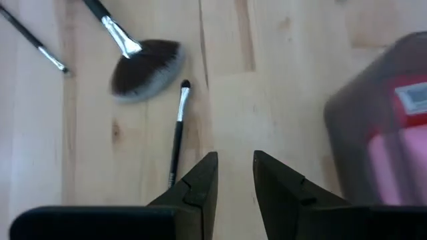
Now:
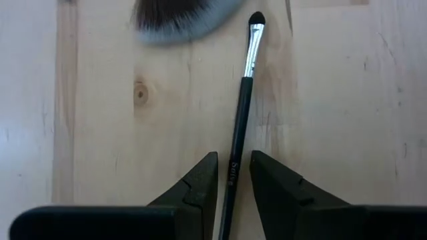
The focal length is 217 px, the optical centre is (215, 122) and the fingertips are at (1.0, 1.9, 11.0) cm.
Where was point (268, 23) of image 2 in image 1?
[193, 86]
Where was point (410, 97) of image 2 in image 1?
[282, 128]
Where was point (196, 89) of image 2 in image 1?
[150, 129]
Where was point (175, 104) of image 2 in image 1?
[137, 139]
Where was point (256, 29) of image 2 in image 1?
[185, 90]
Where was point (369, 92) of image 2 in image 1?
[256, 126]
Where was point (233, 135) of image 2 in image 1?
[172, 156]
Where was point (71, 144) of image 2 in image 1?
[73, 166]
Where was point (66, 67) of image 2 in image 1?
[69, 118]
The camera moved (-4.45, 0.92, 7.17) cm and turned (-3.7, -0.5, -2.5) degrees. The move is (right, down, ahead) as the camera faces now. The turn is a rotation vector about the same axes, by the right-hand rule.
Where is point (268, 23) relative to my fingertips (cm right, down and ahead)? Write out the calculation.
Match in image 1: (193, 86)
Lens distortion: small
With the camera's turn undone = (193, 86) rotated by (3.7, 0.5, 2.5) degrees = (197, 71)
Shift in x = 197 - 268 = -71 px
Pixels from centre = 197 - 215 = -18 px
Depth = (focal length × move right - pixels from centre × move ahead) / shift = (217 × (-4.45) - (-18) × 7.17) / (-71) = (-965.65 - (-129.06)) / (-71) = -836.59 / (-71) = 11.8 cm
Right of the camera = (x - centre x) × depth / focal length = (268 - 215) × 11.8 / 217 = 2.9 cm
Down from the camera = (y - centre y) × depth / focal length = (23 - 122) × 11.8 / 217 = -5.4 cm
Offset = (right, down, depth) - fingertips = (2.9, -5.4, 11.8) - (1.0, 1.9, 11.0) = (1.9, -7.3, 0.8) cm
Would closing now pinch that exact spot? no
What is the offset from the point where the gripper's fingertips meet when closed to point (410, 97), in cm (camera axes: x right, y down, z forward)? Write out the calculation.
Match in image 1: (282, 128)
Lens distortion: small
With the camera's turn undone = (282, 128) rotated by (3.7, 0.5, 2.5) degrees = (284, 117)
Shift in x = 284 - 410 = -126 px
Pixels from centre = 284 - 215 = 69 px
Depth = (focal length × move right - pixels from centre × move ahead) / shift = (217 × (-4.45) - 69 × 7.17) / (-126) = (-965.65 - 494.73) / (-126) = -1460.38 / (-126) = 11.6 cm
Right of the camera ≈ 10.6 cm
Down from the camera ≈ -1.3 cm
Offset = (right, down, depth) - fingertips = (10.6, -1.3, 11.6) - (1.0, 1.9, 11.0) = (9.6, -3.2, 0.6) cm
Would closing now pinch that exact spot? no
